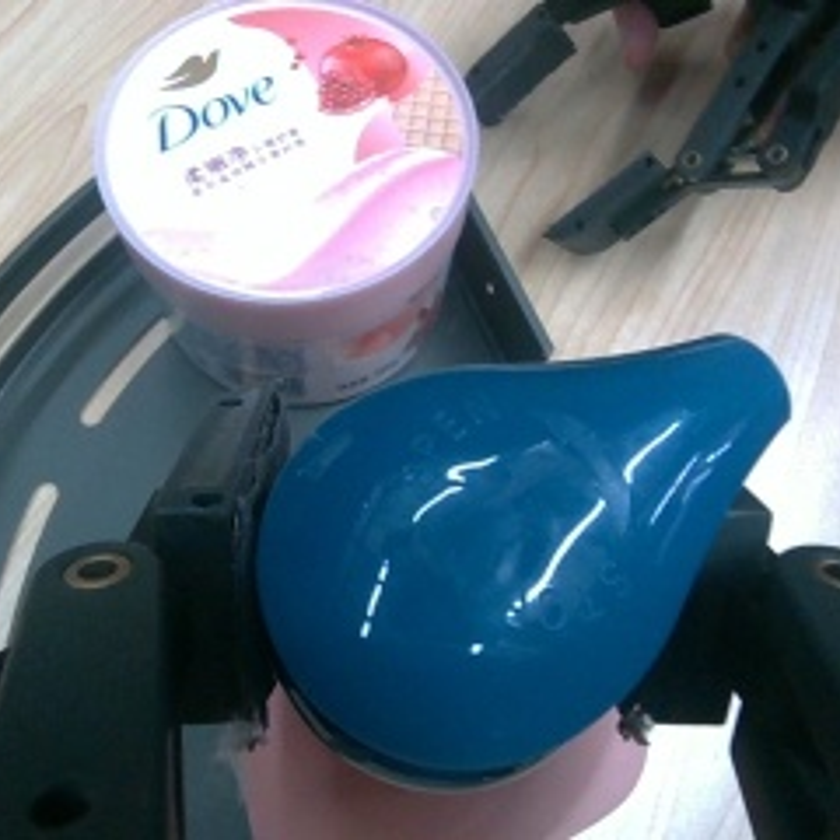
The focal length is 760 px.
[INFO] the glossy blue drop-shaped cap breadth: 0.046 metres
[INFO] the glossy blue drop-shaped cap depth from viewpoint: 0.075 metres
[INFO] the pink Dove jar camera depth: 0.191 metres
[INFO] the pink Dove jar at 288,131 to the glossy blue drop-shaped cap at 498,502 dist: 0.145 metres
